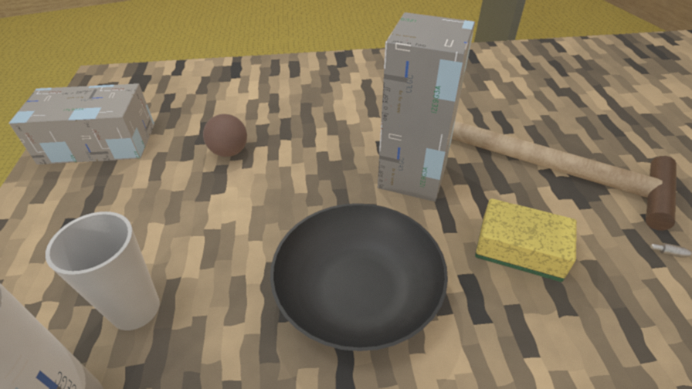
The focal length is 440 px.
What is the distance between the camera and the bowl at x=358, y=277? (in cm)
44.8
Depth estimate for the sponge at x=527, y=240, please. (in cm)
43.6
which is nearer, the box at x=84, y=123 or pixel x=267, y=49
box at x=84, y=123
